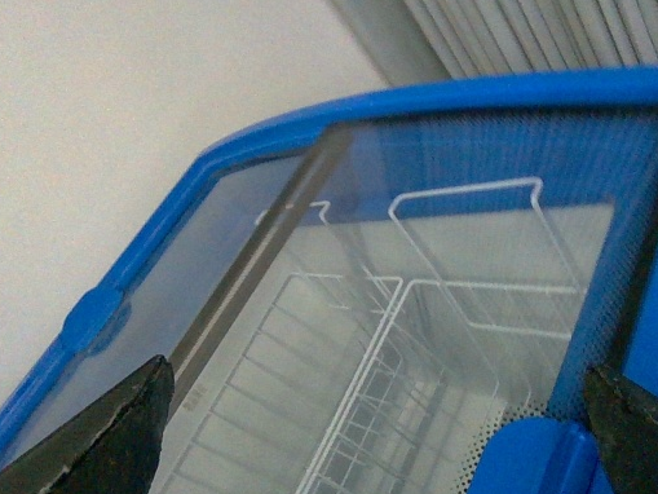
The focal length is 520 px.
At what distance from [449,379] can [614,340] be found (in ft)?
1.41

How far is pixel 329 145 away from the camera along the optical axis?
46.4 centimetres

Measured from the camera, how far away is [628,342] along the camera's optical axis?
0.670 feet

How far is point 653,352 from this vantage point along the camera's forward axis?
0.20 metres

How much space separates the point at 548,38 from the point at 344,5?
1.095 ft

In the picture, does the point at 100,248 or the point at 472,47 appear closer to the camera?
the point at 100,248

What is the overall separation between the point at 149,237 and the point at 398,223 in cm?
33.3

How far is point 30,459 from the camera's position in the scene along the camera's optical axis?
0.07 m

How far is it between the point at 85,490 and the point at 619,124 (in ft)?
1.03

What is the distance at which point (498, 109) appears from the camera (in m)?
0.35

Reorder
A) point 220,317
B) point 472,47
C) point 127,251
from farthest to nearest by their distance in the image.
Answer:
point 472,47, point 127,251, point 220,317

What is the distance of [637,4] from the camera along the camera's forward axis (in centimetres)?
63.7

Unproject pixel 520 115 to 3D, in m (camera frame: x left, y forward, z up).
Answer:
(-0.126, 0.341, 0.086)

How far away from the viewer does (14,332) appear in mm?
579

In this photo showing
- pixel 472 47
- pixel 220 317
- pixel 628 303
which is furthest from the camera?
pixel 472 47

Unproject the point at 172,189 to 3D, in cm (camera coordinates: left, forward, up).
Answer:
(19.9, 66.1, 7.3)

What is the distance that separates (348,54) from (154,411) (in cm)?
89.8

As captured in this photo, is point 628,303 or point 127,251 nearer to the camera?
point 628,303

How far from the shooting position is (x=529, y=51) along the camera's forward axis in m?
0.79

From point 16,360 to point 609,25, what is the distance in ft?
2.75

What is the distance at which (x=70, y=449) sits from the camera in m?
0.07

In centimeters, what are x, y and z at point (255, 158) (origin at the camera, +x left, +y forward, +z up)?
(8.4, 59.2, 10.0)
